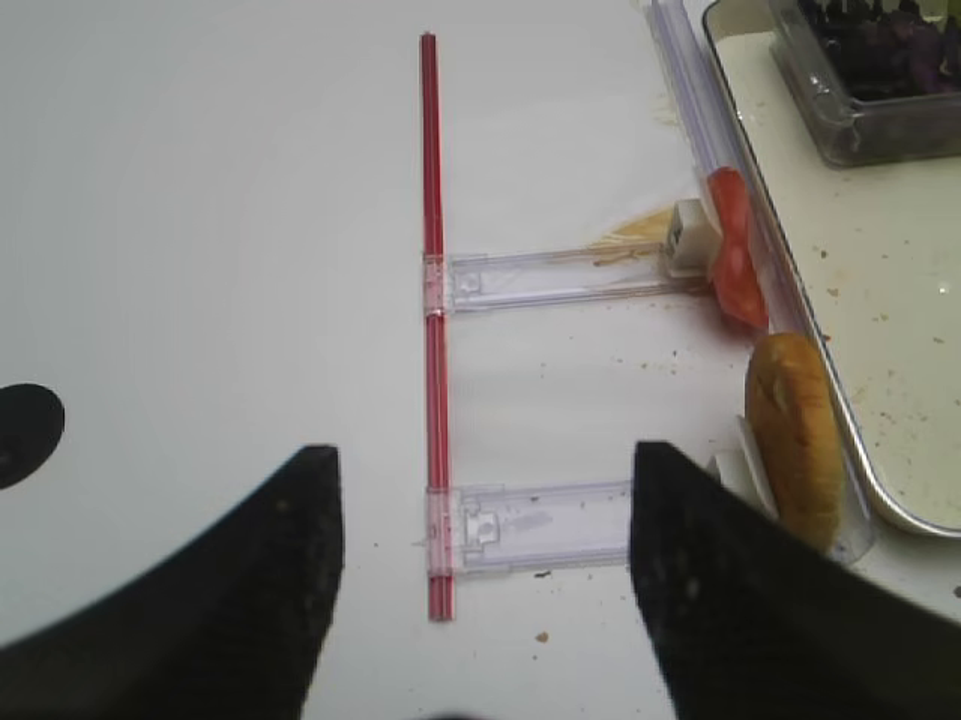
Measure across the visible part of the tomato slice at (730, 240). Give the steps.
Actual size ~ 8.1 cm
Endpoints: (719, 168), (743, 322)
Size in pixels = sqrt((743 - 719)**2 + (322 - 168)**2) = 156 px
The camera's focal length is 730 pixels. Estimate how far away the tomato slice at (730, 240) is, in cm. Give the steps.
Depth = focal length * actual size / size in pixels = 730 * 8.1 / 156 = 37.9 cm
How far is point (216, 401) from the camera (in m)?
0.380
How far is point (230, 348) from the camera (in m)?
0.397
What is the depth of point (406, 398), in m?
0.373
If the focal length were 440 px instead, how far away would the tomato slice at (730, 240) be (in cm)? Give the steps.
Depth = focal length * actual size / size in pixels = 440 * 8.1 / 156 = 22.8 cm
